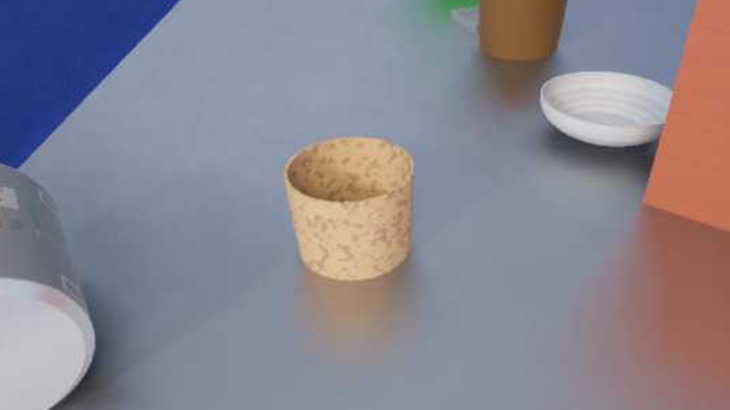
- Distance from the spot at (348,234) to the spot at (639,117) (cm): 27.9 cm
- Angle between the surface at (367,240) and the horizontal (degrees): 87°
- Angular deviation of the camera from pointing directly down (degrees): 56°
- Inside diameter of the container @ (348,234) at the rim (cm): 6.4 cm
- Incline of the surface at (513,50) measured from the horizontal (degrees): 85°
